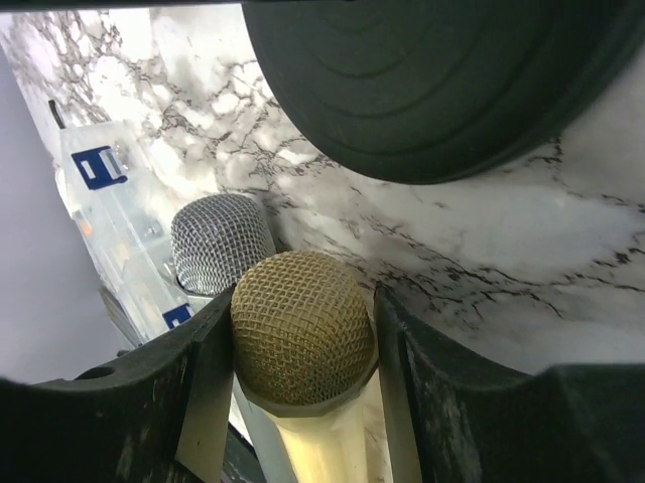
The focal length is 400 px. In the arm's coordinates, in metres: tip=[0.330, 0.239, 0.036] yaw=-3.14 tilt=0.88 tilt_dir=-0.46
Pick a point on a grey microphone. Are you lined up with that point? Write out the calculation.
Grey microphone: at (220, 233)
Where the gripper would land if lowered vertically: (348, 273)
Error right in the picture ≈ -0.039 m
Error up in the picture ≈ 0.016 m
Picture right, in the arm's axes = (cos(yaw), sin(yaw)) = (cos(-3.14), sin(-3.14)) = (-1.000, -0.002)
Picture up, in the arm's axes = (-sin(yaw), cos(yaw)) = (0.002, -1.000)
Move = error right × picture right + error up × picture up = -0.039 × (-1.000, -0.002) + 0.016 × (0.002, -1.000) = (0.039, -0.016) m
Goal = tip + move = (0.330, 0.239) + (0.039, -0.016) = (0.369, 0.223) m
Length of the move = √(0.039² + (-0.016)²) = 0.042 m
Lined up (within 0.02 m)? 0.042 ≥ 0.02, so no
